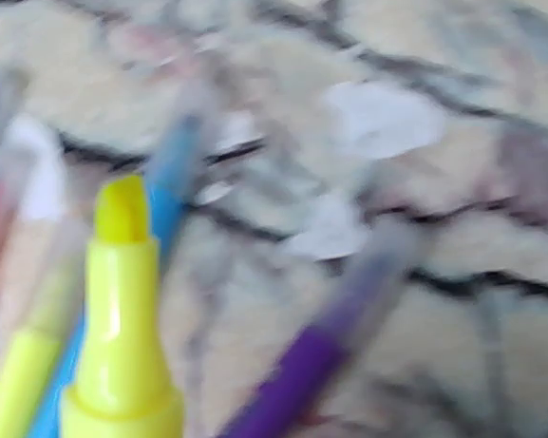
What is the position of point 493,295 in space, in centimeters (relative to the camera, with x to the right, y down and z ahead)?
(6.3, 2.2, 17.0)

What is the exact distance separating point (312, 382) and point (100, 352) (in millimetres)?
105

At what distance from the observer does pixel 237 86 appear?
196 millimetres

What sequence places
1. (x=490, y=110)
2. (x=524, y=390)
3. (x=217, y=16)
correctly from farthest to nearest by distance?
(x=217, y=16) → (x=490, y=110) → (x=524, y=390)

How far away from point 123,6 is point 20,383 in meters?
0.131

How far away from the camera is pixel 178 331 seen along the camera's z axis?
179 mm

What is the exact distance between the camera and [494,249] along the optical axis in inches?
6.82

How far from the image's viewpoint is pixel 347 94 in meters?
0.191

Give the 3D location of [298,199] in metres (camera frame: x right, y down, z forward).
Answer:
(0.007, -0.005, 0.184)

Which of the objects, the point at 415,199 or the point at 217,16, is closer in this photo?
the point at 415,199

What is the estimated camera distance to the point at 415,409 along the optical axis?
0.165 meters

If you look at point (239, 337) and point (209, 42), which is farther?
point (209, 42)

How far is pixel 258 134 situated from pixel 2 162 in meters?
0.084

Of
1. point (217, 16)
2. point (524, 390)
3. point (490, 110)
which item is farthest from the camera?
point (217, 16)

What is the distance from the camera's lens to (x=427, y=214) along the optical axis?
17.9 cm

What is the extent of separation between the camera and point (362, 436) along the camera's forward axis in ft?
0.543

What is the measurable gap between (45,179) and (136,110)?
3.7cm

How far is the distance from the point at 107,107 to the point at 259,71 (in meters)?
0.051

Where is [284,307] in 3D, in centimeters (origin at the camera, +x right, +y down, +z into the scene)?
(0.3, 2.4, 17.7)

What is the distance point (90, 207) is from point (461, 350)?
0.390 feet

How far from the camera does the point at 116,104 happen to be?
200mm

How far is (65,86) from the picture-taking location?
0.671 ft

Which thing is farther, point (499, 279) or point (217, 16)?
point (217, 16)
